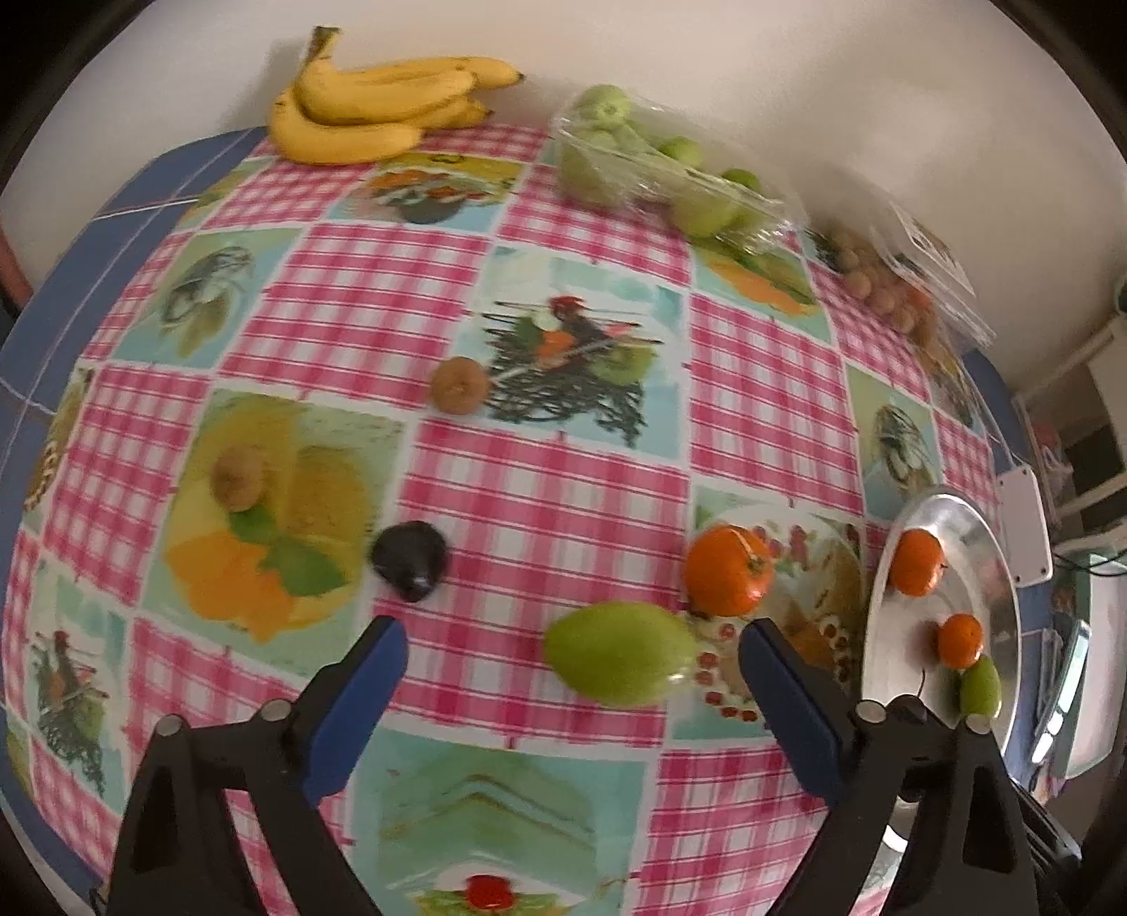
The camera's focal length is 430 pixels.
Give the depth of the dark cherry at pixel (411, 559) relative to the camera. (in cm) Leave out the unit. 13.9
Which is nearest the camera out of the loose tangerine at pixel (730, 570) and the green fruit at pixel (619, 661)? green fruit
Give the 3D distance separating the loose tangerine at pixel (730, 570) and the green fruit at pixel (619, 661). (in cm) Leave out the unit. 5.5
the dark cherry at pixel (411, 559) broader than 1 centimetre Yes.
